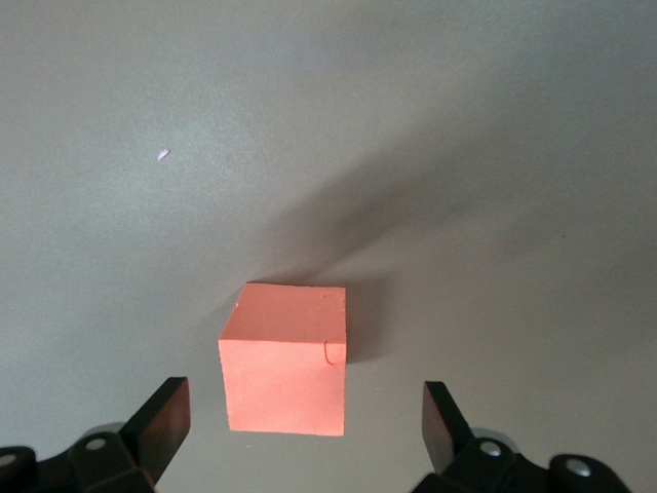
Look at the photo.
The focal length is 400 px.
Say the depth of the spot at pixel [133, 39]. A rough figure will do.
20 centimeters
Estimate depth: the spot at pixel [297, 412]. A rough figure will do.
21 centimeters
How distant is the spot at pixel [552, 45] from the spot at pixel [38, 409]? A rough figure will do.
40 centimeters
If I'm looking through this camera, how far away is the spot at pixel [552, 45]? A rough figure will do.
19 centimeters
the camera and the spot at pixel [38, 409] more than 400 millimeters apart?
no
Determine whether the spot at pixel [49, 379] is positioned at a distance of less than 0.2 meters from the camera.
no
